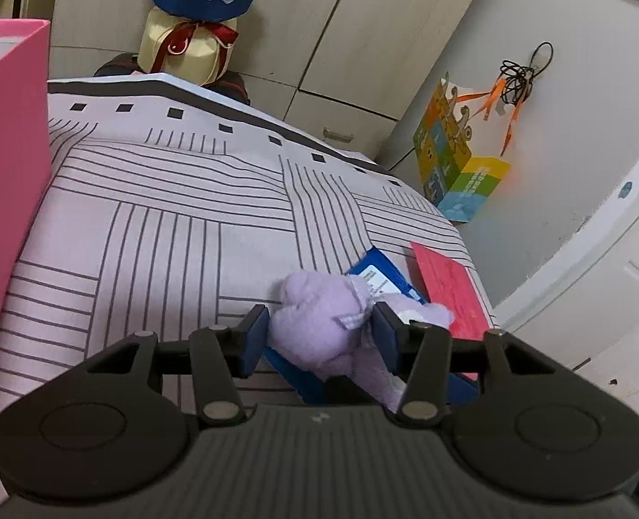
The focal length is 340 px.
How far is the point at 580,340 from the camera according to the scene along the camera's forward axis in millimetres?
834

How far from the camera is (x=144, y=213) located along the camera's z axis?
0.647 feet

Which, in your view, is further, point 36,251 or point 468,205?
point 468,205

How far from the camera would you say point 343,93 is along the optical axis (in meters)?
0.861

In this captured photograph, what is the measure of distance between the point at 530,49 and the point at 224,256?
77.4 cm

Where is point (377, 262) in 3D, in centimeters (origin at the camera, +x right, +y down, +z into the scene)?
(4.2, 0.2, 24.6)

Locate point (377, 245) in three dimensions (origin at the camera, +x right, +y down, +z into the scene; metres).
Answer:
(0.049, -0.012, 0.282)

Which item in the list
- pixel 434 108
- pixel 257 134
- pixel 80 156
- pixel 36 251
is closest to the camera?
pixel 36 251

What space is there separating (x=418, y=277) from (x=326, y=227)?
0.295 feet

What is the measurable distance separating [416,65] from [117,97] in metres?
0.825

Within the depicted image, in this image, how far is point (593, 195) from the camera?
418mm

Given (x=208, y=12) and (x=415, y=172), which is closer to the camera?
(x=208, y=12)

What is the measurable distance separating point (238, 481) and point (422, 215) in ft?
1.145

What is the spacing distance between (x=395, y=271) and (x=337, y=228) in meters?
0.059

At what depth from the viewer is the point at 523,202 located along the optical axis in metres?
0.559

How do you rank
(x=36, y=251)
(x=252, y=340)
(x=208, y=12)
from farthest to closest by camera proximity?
1. (x=208, y=12)
2. (x=36, y=251)
3. (x=252, y=340)

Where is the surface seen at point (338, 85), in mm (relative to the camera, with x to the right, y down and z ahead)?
(52, -472, 837)

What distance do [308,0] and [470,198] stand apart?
588 mm

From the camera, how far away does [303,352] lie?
141 mm

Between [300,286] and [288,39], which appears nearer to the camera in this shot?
[300,286]

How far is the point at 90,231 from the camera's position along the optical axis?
0.171 meters

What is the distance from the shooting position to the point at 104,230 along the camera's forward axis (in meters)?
0.176

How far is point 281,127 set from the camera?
372 mm
